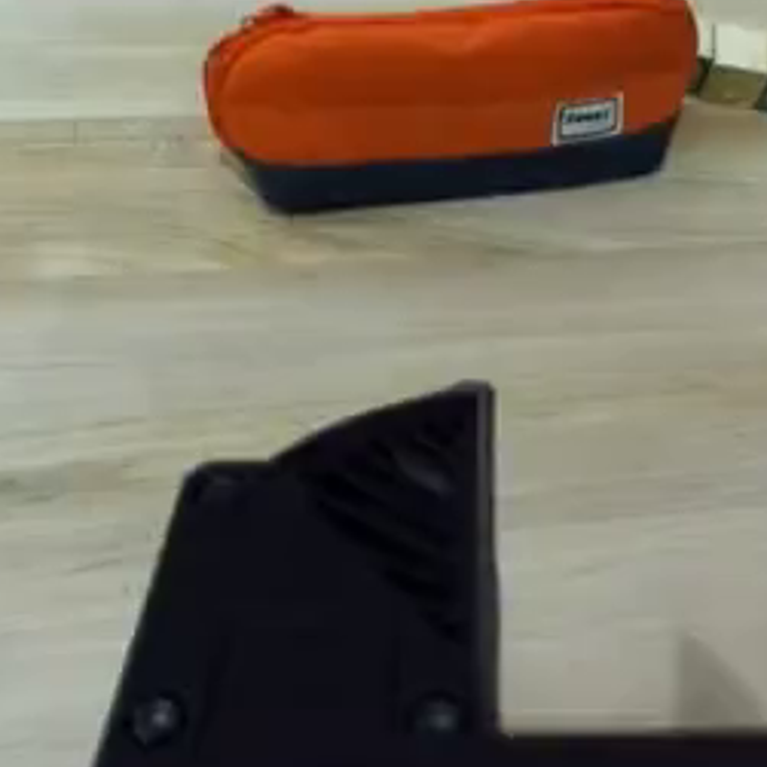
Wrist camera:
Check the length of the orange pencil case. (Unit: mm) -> 231mm
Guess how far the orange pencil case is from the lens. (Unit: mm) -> 496mm
